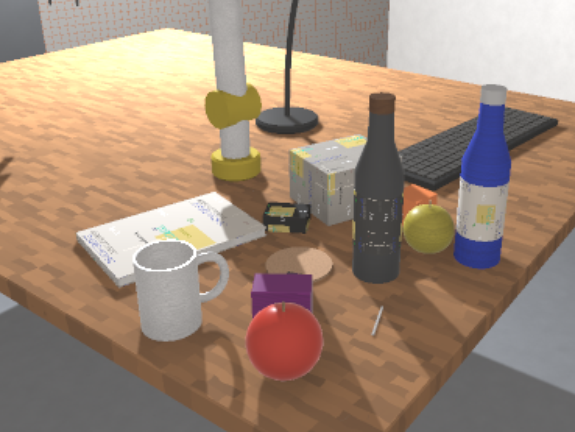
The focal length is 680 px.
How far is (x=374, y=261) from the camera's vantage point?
822 mm

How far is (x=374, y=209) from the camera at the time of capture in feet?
2.593

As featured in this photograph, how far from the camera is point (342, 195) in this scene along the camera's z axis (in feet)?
3.151

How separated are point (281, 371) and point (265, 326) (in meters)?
0.045

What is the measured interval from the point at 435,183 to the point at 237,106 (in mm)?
336

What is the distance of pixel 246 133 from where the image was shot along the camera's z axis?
43.53 inches

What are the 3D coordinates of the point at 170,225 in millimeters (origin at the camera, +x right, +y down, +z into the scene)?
(-162, 12, 957)

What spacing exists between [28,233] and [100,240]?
0.125 m

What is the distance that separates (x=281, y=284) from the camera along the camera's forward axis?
29.25 inches

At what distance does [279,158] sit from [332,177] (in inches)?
10.99

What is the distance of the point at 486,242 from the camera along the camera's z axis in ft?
2.762

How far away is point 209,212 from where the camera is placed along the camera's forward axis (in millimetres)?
989

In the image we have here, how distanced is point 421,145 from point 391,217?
437 mm

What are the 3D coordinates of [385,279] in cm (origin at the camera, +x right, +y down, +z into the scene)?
(12.1, 7.8, 83.5)

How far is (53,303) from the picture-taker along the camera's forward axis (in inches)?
32.24

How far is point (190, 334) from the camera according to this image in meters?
0.757

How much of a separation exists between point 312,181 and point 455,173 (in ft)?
0.879

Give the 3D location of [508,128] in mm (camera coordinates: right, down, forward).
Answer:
(426, -167, 1270)
